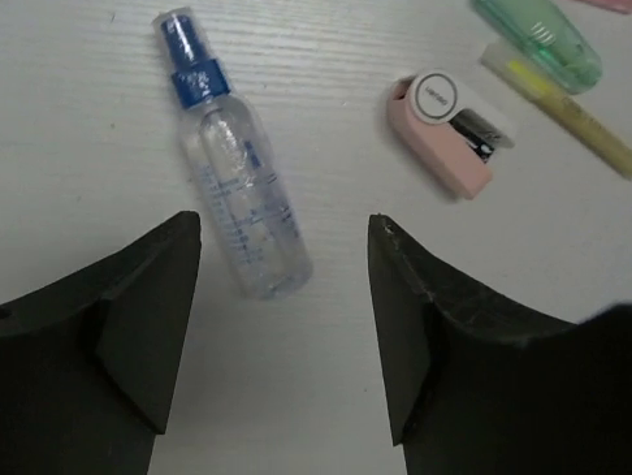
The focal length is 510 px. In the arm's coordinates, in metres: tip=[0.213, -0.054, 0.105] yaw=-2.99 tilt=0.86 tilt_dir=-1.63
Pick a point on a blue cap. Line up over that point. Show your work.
Blue cap: at (198, 78)
Where the gripper would land: (246, 195)
Gap right in the image ≈ -0.022 m
Gap up in the image ≈ 0.051 m
Image right, in the arm's axes = (cos(yaw), sin(yaw)) = (cos(-2.99), sin(-2.99)) = (-0.989, -0.151)
Image up, in the arm's axes = (-sin(yaw), cos(yaw)) = (0.151, -0.989)
Move = gap right · image right + gap up · image up = -0.022 · (-0.989, -0.151) + 0.051 · (0.151, -0.989) = (0.029, -0.047) m
Goal = tip + move = (0.213, -0.054) + (0.029, -0.047) = (0.242, -0.101) m
Length of the move = √(0.029² + (-0.047)²) = 0.055 m
Already lined up (within 0.02 m)? 0.055 ≥ 0.02, so no
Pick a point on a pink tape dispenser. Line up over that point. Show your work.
Pink tape dispenser: at (437, 116)
Where the gripper would land: (246, 195)
Gap right in the image ≈ 0.087 m
Gap up in the image ≈ 0.036 m
Image right, in the arm's axes = (cos(yaw), sin(yaw)) = (cos(-2.99), sin(-2.99)) = (-0.989, -0.151)
Image up, in the arm's axes = (-sin(yaw), cos(yaw)) = (0.151, -0.989)
Move = gap right · image right + gap up · image up = 0.087 · (-0.989, -0.151) + 0.036 · (0.151, -0.989) = (-0.081, -0.049) m
Goal = tip + move = (0.213, -0.054) + (-0.081, -0.049) = (0.132, -0.103) m
Length of the move = √((-0.081)² + (-0.049)²) = 0.095 m
Already lined up (within 0.02 m)? 0.095 ≥ 0.02, so no
